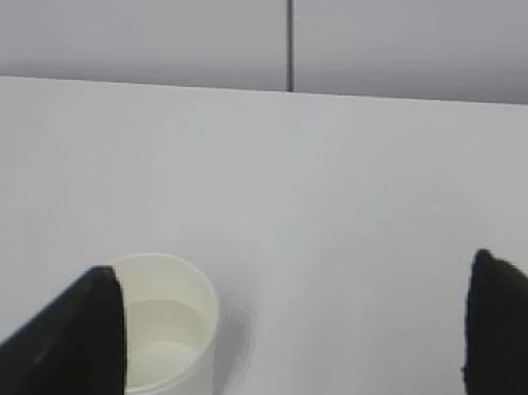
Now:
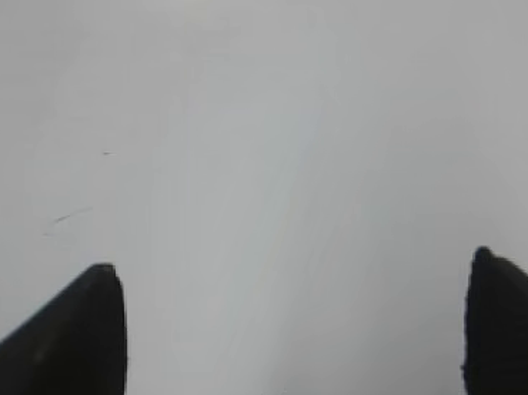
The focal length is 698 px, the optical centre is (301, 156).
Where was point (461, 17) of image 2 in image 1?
out of view
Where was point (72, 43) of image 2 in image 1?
out of view
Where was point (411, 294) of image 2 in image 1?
out of view
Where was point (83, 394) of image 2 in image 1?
on the gripper
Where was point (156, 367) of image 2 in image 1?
out of view
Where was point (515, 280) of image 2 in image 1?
on the gripper
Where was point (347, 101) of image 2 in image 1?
out of view
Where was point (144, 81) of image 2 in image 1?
out of view
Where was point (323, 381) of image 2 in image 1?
out of view
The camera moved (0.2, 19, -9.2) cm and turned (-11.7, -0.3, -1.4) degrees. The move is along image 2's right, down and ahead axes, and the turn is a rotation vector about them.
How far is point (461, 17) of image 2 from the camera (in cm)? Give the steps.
Match in image 1: out of view, so can't triangulate
Estimated depth ≈ 46.0 cm
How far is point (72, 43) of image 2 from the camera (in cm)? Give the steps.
Match in image 1: out of view, so can't triangulate
Estimated depth ≈ 45.0 cm
